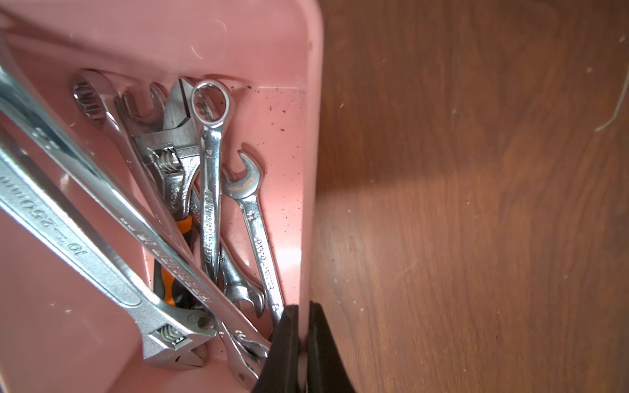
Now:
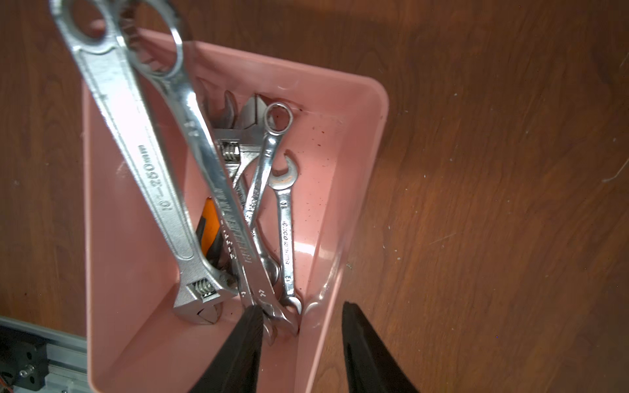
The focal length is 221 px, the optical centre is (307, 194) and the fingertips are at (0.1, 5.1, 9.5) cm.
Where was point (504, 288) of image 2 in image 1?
[511, 306]
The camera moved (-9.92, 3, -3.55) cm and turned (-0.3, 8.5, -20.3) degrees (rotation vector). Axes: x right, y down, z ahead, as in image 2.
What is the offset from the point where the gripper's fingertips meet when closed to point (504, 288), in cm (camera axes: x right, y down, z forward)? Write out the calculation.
In image 1: (511, 306)
Lens distortion: small
Corrected for the turn = (511, 306) rotated by (0.3, -8.5, 20.3) degrees = (414, 346)
Shift in x = 414 - 504 = -90 px
Pixels from centre = 414 - 307 = 107 px
Depth = (focal length * move right - pixels from centre * move ahead) / shift = (221 * (-9.92) - 107 * (-3.55)) / (-90) = (-2192.32 - (-379.85)) / (-90) = -1812.47 / (-90) = 20.1 cm
Right of the camera ~ 18.0 cm
Down from the camera ~ 7.9 cm
Offset = (right, down, depth) - fingertips = (18.0, 7.9, 20.1) - (0.1, 5.1, 9.5) = (17.9, 2.8, 10.6) cm
Between the fingers? no
